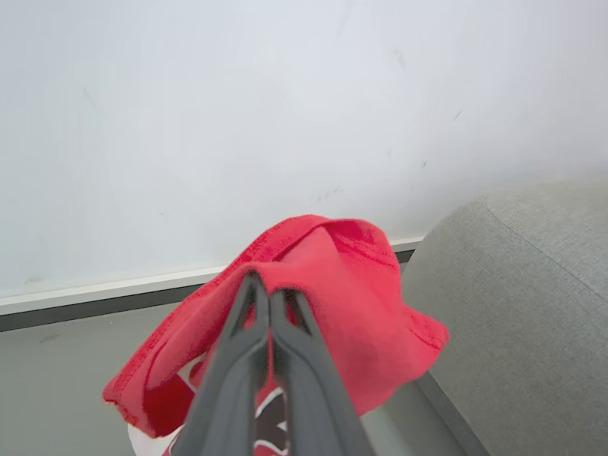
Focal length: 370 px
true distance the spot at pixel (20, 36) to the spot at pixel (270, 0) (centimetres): 28.7
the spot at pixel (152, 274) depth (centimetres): 62.0
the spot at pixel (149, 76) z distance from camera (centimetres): 44.5
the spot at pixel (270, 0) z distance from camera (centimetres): 45.9
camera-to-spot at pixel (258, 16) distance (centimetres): 46.3
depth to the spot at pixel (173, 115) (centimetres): 48.4
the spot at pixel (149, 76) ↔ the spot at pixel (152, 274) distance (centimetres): 33.2
